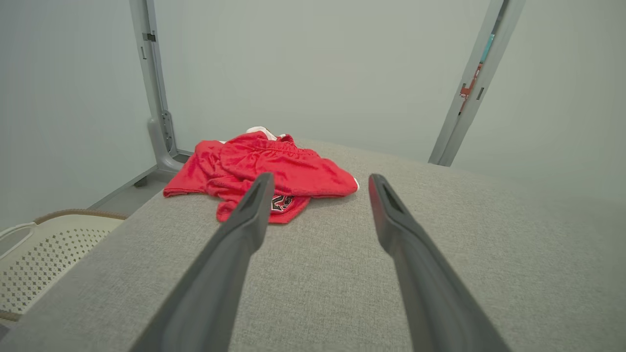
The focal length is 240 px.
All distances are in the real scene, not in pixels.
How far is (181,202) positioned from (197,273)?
0.920 feet

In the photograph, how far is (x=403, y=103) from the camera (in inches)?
28.28

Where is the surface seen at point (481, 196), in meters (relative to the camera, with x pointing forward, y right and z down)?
(0.379, 0.273, 0.047)

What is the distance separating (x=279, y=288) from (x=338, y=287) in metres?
0.05

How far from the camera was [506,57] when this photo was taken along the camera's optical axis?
613 mm

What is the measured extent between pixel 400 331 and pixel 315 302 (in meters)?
0.07

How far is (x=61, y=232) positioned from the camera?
51.7 cm

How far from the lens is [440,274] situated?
0.06 meters

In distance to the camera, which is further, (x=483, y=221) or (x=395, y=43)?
(x=395, y=43)

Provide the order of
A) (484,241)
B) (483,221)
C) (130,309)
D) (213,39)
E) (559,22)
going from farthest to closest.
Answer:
(213,39) > (559,22) > (483,221) > (484,241) > (130,309)

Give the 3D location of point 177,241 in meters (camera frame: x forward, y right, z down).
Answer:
(0.248, -0.143, 0.078)

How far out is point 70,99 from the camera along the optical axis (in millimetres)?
524

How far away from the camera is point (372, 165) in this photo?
432mm

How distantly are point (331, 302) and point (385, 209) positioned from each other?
0.16 metres

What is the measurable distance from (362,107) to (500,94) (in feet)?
1.26

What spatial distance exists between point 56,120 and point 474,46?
102.9 centimetres

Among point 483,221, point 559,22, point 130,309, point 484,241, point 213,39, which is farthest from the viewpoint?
point 213,39

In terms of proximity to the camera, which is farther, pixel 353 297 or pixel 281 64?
pixel 281 64

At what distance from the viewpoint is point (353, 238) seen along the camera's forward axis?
27.1 centimetres

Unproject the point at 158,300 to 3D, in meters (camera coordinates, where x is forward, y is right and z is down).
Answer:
(0.195, -0.130, 0.113)

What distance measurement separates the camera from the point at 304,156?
34.6cm

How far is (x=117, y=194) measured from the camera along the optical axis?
701 millimetres

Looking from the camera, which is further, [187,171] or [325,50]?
[325,50]
